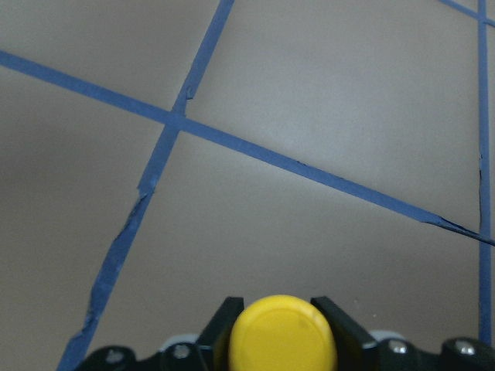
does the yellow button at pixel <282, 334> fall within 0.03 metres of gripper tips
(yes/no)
no
